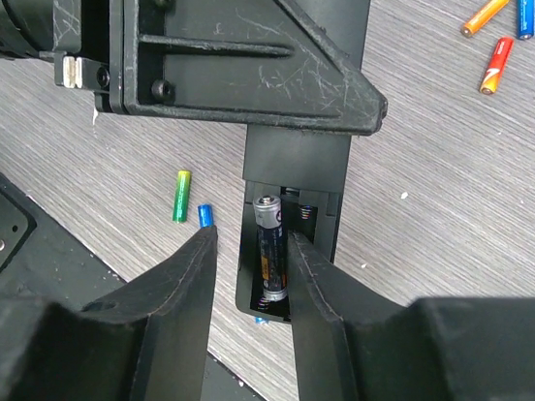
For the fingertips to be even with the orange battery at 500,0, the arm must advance 21.2 cm.
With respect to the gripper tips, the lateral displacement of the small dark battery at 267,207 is 0.7 cm to the right.
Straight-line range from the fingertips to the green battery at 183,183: 17.7 cm.
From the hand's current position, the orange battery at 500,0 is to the right.
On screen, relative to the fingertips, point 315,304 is lower.
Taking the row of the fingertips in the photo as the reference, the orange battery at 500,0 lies above it.
